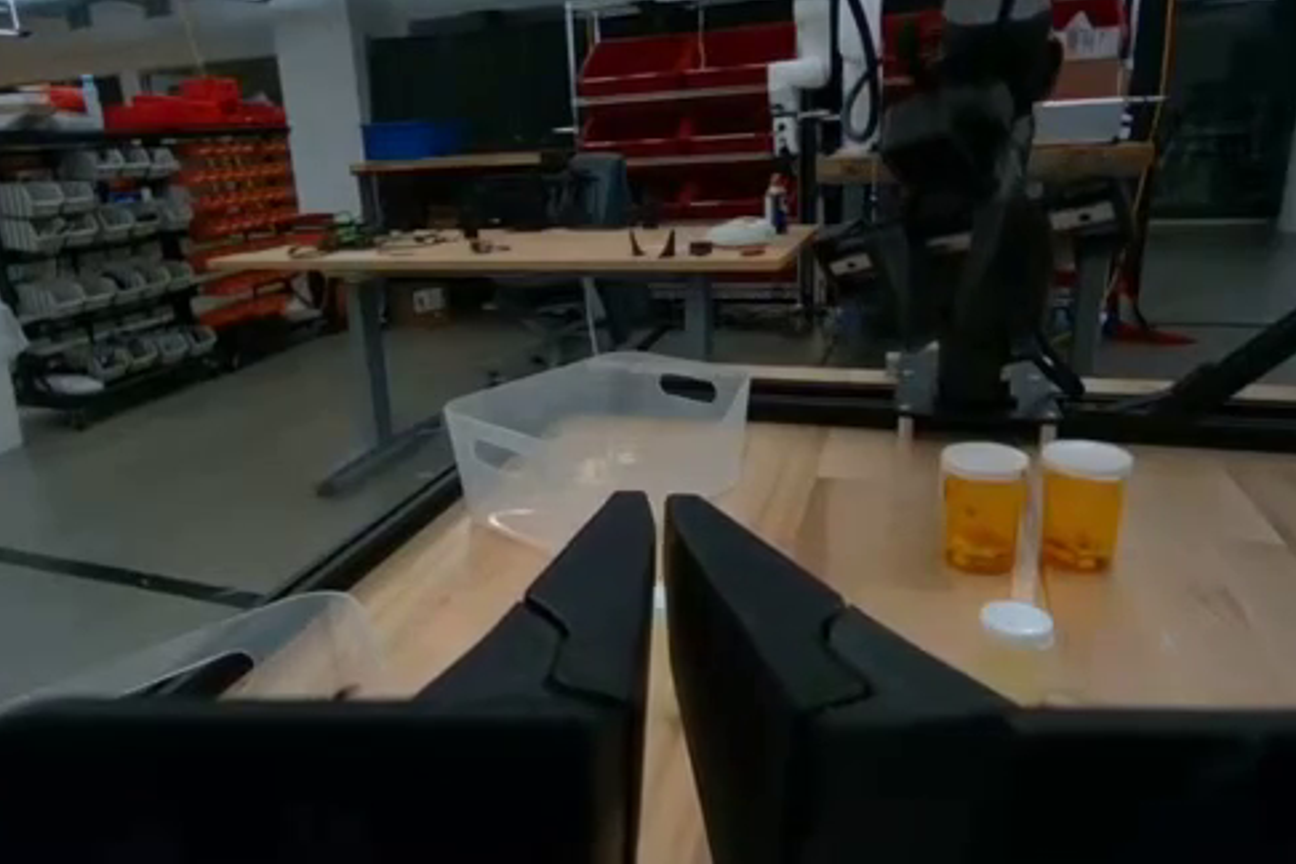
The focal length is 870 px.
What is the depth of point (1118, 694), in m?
0.39
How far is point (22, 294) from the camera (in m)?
3.82
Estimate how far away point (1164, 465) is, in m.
0.64
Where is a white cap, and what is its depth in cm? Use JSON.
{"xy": [1014, 622], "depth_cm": 45.0}
